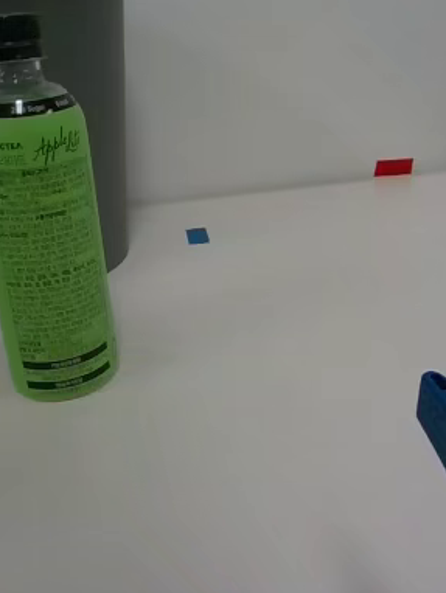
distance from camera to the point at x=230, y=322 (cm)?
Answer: 42.2 cm
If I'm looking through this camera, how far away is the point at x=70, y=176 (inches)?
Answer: 11.7 in
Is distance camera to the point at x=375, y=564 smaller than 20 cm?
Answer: no
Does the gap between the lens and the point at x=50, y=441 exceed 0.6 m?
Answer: no
